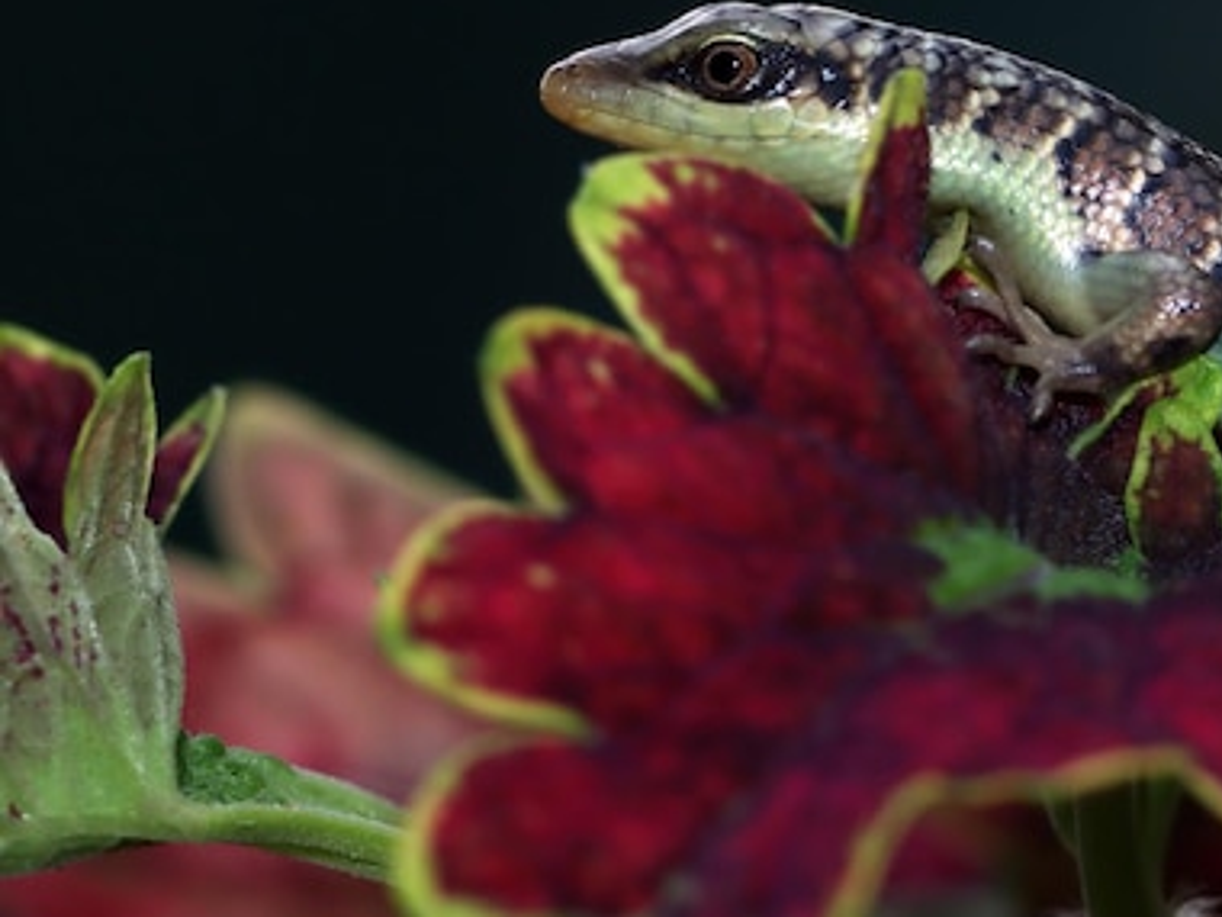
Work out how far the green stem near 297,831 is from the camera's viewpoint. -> 17.0 cm
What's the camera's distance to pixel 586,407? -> 15.0 cm
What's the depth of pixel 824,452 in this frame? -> 15.4 cm
